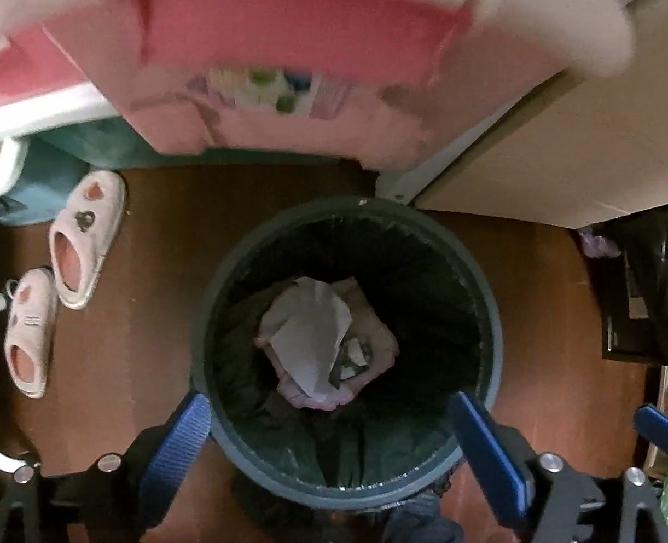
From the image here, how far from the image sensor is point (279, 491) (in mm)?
232

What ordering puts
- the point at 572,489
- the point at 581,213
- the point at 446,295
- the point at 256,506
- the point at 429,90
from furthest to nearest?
the point at 581,213 > the point at 256,506 > the point at 446,295 > the point at 429,90 > the point at 572,489

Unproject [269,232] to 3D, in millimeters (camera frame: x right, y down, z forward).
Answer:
(-50, -31, 259)

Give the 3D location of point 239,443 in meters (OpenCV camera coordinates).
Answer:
(-0.078, 0.141, 0.244)

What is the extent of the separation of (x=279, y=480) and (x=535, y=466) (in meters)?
0.234

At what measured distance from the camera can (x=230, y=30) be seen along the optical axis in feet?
0.274

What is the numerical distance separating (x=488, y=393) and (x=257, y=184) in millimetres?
489

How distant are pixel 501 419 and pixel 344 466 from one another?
1.496 feet

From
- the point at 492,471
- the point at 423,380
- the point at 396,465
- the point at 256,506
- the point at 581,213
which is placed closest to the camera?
the point at 492,471

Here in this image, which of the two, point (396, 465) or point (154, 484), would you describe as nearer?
point (154, 484)

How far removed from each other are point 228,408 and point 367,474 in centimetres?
14.6

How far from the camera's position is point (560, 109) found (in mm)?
220

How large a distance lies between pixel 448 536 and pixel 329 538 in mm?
203

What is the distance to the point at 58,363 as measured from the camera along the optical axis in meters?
0.476

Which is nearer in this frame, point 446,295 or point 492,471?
point 492,471

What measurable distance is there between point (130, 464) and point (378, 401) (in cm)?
39.9

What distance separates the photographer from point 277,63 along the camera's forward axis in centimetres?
9.9

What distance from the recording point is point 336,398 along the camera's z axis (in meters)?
0.464

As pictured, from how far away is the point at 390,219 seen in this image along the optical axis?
289 mm

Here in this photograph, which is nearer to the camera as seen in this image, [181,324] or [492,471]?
[492,471]

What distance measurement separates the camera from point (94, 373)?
0.488m

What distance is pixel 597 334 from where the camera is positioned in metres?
0.642

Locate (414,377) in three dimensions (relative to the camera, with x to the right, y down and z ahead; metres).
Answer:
(0.102, 0.133, 0.402)
